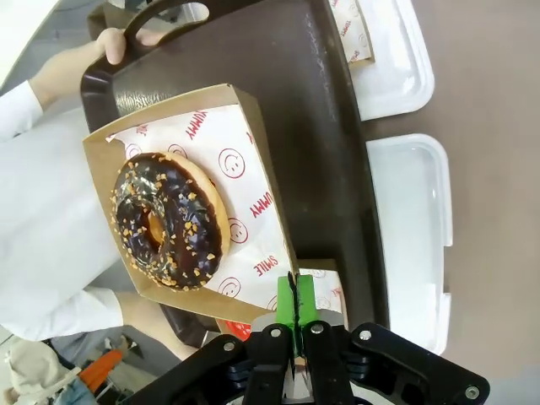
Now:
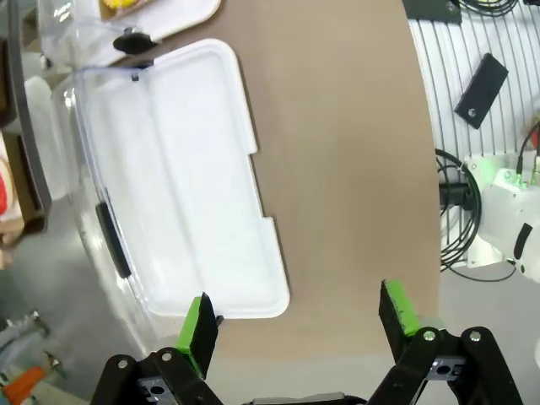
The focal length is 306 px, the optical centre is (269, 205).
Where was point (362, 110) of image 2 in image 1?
[535, 210]
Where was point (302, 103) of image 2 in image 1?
[493, 202]
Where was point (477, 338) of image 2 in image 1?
on the gripper
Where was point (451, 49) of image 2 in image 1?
out of view
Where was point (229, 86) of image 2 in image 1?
[436, 183]
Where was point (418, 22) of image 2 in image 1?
out of view
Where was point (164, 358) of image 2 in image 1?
on the gripper
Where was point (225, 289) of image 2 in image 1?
hidden
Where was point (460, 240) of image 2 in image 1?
out of view
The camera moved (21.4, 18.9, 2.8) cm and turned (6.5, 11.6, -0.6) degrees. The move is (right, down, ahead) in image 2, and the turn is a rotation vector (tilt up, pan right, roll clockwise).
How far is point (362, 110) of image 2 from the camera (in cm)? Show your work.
Same point in image 1: (535, 210)
Lens distortion: too large to triangulate
Estimated depth ≈ 40.1 cm
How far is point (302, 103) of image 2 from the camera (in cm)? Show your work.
Same point in image 1: (493, 202)
Lens distortion: too large to triangulate
Estimated depth ≈ 41.4 cm
